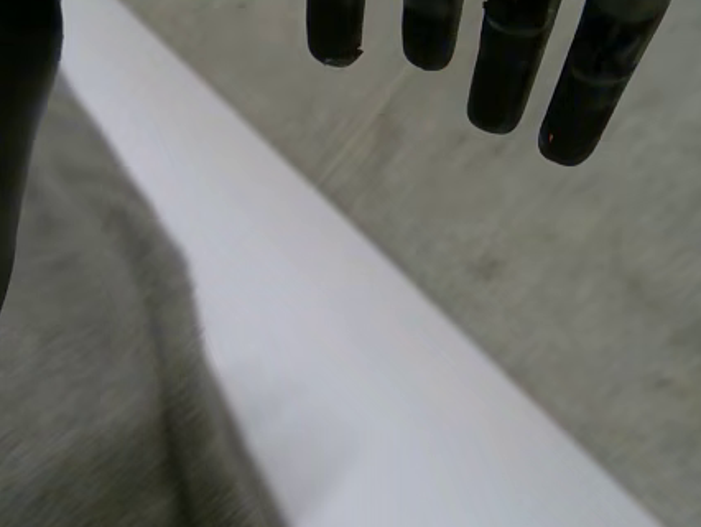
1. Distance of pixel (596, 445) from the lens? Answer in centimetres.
~68.9 cm
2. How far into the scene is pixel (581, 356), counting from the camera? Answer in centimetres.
~68.1 cm
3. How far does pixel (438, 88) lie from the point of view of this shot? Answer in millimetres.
~696 mm
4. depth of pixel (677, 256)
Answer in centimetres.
~63.1 cm
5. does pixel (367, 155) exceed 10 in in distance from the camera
yes
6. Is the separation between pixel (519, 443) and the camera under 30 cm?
no
